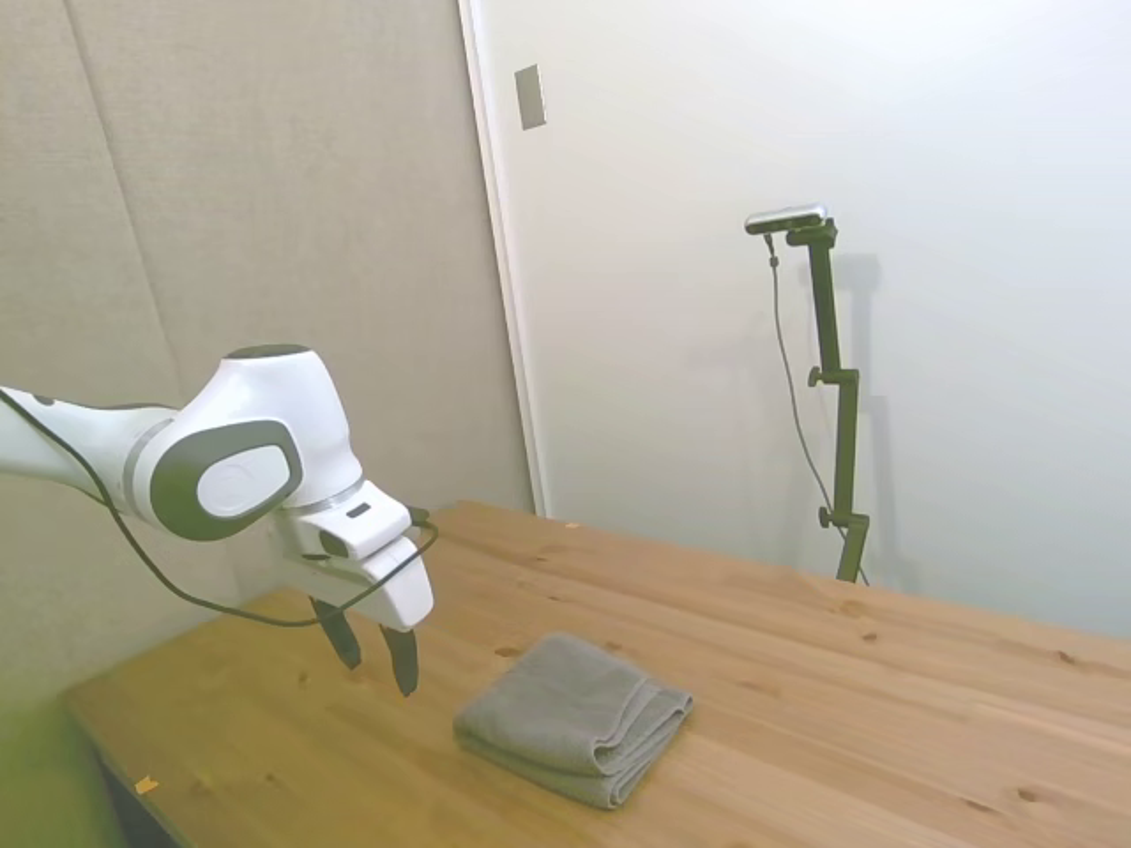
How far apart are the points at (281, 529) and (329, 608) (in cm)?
13.1
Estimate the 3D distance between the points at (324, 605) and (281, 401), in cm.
24.2
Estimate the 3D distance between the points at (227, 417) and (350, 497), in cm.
12.7
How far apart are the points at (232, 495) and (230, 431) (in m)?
0.048
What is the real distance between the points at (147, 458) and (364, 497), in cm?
17.4
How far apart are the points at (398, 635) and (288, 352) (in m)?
0.275
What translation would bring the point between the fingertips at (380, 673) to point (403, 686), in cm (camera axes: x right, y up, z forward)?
3.2, 0.2, -3.9
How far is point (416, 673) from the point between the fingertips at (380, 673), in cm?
5.1
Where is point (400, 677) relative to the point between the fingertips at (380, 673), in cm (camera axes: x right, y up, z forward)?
3.1, 1.3, -4.6
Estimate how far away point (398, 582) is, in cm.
59.3
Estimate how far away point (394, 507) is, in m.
0.613
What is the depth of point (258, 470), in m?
0.531
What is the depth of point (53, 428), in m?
0.530
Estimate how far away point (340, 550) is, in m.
0.586
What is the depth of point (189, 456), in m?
0.501
